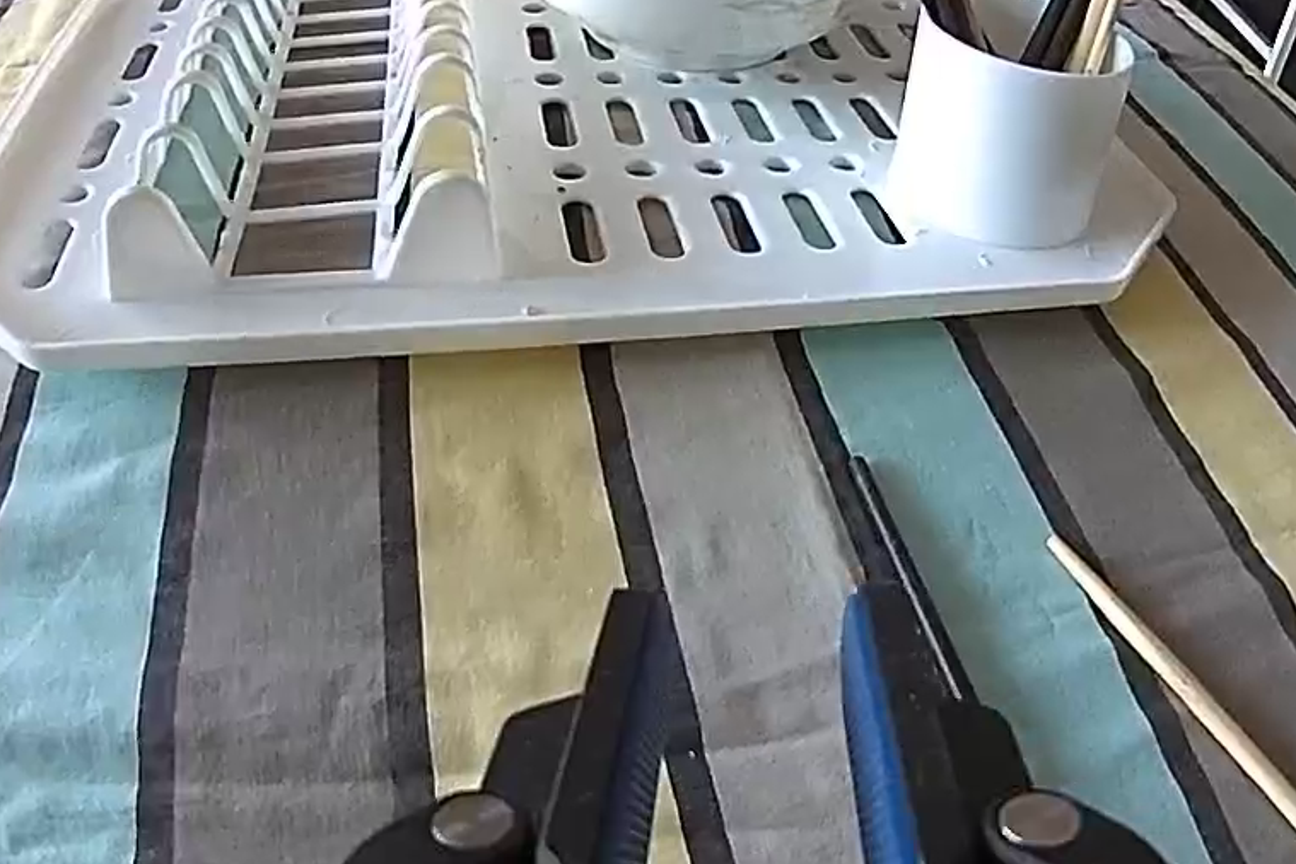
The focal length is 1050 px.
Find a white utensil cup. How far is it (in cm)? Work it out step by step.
Position in the image: (1004, 149)
Edges: (904, 95), (1113, 146)
Apparent span = √((1113 − 904)² + (146 − 95)²) = 215 px
Real span ≈ 6.6 cm
Distance = focal length × real span ÷ apparent span = 1050 × 6.6 ÷ 215 = 32.2 cm
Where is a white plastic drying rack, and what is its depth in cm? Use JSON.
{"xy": [274, 149], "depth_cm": 31.2}
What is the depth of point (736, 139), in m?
0.35
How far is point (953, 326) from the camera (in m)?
0.30
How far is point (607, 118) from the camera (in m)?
0.35
